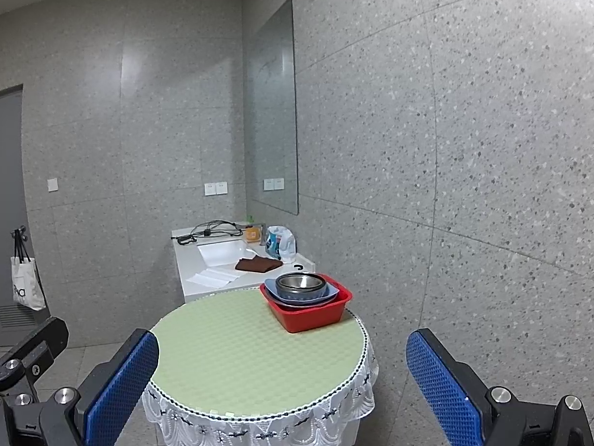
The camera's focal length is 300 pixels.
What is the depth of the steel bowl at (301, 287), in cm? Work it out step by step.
Actual size ≈ 13.7 cm
Edges: (275, 286), (326, 286)
Size in the image = 326 − 275 = 51 px
Distance = focal length × actual size / size in the image = 300 × 13.7 / 51 = 80.6 cm
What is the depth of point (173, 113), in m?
1.92
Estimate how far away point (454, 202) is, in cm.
63.4
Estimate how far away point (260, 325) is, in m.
0.81
